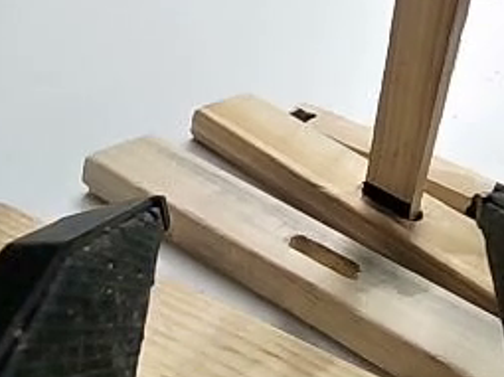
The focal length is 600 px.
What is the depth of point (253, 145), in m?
0.272
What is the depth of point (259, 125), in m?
0.283
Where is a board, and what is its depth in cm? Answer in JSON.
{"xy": [429, 340], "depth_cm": 20.0}
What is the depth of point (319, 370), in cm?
18.1
